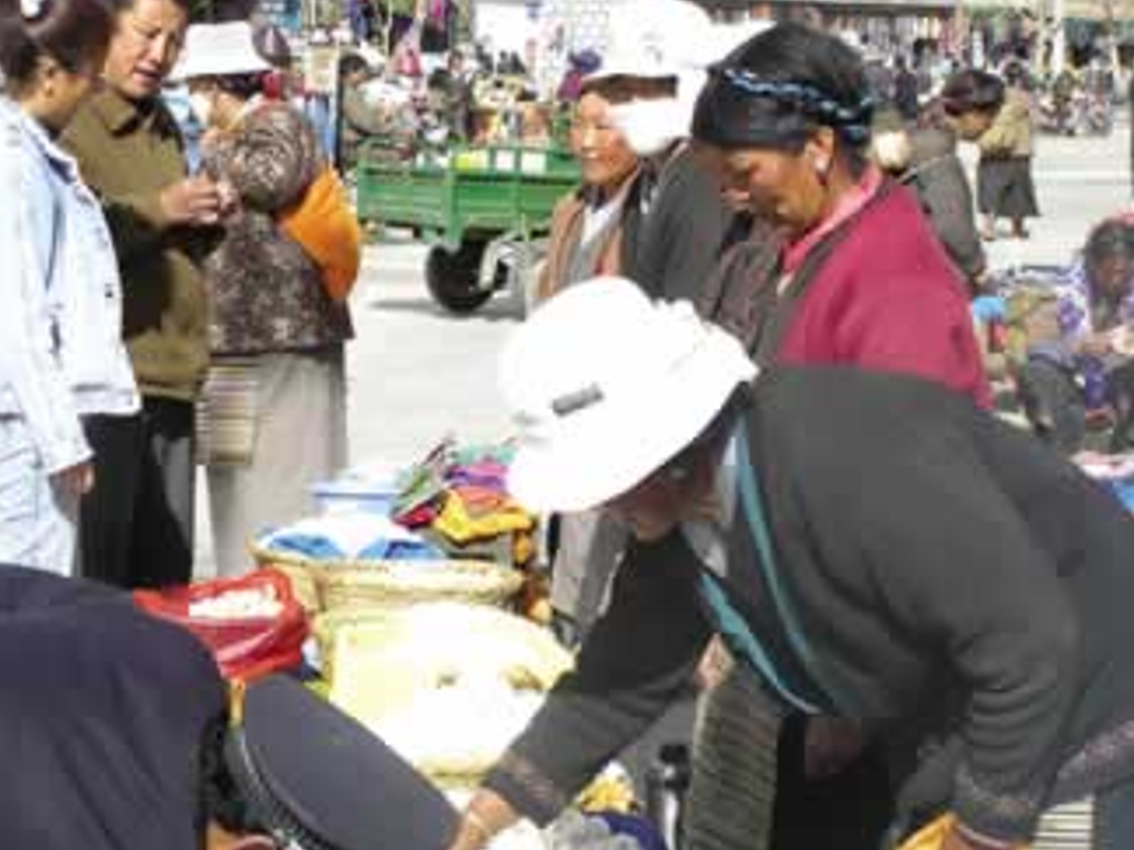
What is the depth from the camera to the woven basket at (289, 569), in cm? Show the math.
Opposite edges: (255, 548), (323, 607)
True size parallel to the image plane ~ 21.1 cm
Size in the image = sqrt((323 - 255)**2 + (607 - 548)**2) = 90 px
Focal length ~ 2750 px
Distance = focal length * true size / size in the image = 2750 * 21.1 / 90 = 644.7 cm
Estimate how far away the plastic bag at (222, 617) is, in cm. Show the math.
Opposite edges: (141, 606), (291, 578)
True size parallel to the image plane ~ 32.7 cm
Size in the image = sqrt((291 - 141)**2 + (606 - 578)**2) = 153 px
Distance = focal length * true size / size in the image = 2750 * 32.7 / 153 = 587.7 cm
